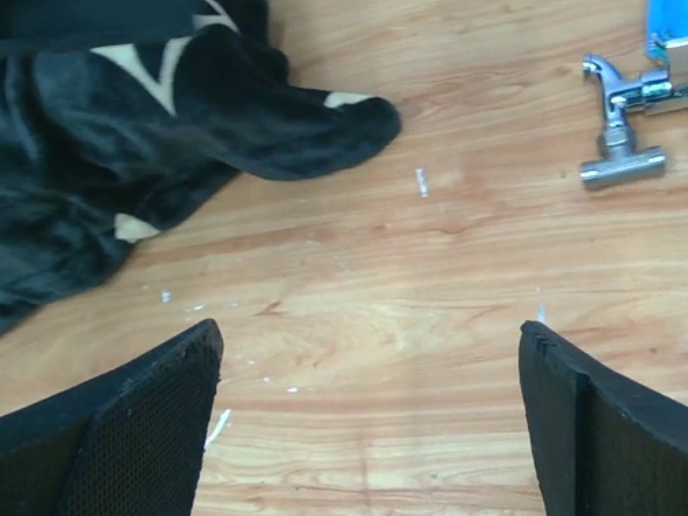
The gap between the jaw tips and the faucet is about three hundred twenty millimetres.
